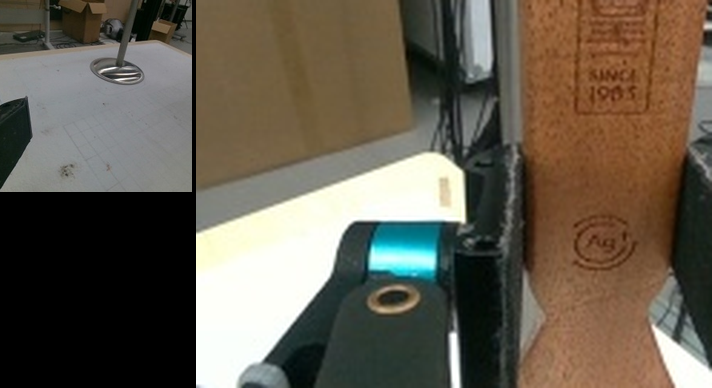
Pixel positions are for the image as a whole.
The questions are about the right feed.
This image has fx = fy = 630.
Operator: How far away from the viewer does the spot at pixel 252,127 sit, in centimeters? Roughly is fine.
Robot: Maybe 203cm.
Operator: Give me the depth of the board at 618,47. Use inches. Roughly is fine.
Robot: The board at 618,47 sits about 3in away.
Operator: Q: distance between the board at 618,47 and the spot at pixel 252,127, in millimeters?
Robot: About 2055mm, straight-line.
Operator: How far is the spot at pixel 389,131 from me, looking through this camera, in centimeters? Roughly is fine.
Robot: 223cm or so.
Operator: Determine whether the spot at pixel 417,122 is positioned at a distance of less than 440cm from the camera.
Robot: yes
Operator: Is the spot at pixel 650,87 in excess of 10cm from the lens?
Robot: no
